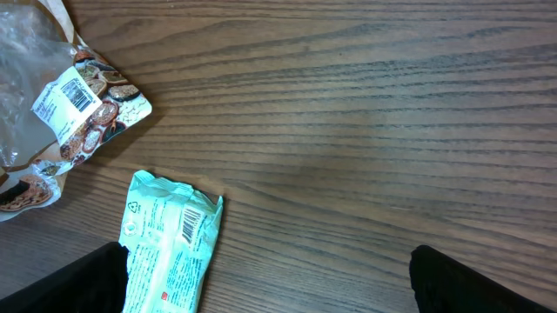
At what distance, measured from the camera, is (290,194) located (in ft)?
0.670

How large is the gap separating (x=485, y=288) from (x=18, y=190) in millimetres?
302

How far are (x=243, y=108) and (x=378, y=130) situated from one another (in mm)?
96

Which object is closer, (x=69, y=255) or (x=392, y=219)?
(x=392, y=219)

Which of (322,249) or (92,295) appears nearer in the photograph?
(92,295)

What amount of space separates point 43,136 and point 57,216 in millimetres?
90

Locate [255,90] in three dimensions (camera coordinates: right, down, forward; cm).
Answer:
(-1.5, -4.7, 20.6)

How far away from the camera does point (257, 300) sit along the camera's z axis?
21.6 cm

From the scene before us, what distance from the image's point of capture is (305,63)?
195 millimetres

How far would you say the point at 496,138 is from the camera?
0.169 m

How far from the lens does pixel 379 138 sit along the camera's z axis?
18.6cm

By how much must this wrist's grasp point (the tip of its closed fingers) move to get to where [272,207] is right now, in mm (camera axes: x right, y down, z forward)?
(-2, 4, 113)

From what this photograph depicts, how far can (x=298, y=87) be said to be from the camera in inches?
7.78

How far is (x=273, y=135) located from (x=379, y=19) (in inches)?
4.05

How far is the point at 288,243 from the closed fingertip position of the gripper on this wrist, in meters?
0.116

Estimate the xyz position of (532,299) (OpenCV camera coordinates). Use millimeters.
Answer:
(155, 87, 170)

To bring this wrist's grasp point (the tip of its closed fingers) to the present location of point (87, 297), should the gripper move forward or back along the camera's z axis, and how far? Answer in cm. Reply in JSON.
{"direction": "back", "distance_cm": 1.9}

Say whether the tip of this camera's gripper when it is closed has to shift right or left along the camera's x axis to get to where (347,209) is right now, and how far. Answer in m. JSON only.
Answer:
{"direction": "right", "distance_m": 0.049}

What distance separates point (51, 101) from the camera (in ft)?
0.678

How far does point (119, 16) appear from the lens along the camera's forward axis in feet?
0.761

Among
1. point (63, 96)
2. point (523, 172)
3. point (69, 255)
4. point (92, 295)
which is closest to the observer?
point (92, 295)

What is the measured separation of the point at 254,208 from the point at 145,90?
0.428 feet

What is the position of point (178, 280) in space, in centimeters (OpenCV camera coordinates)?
(-7.2, 9.3, 20.7)

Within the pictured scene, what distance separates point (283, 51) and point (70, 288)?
177 mm

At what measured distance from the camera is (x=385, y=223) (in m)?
0.189

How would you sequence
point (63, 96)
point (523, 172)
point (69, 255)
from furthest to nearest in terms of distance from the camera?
1. point (69, 255)
2. point (63, 96)
3. point (523, 172)

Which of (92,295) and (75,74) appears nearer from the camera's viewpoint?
(92,295)
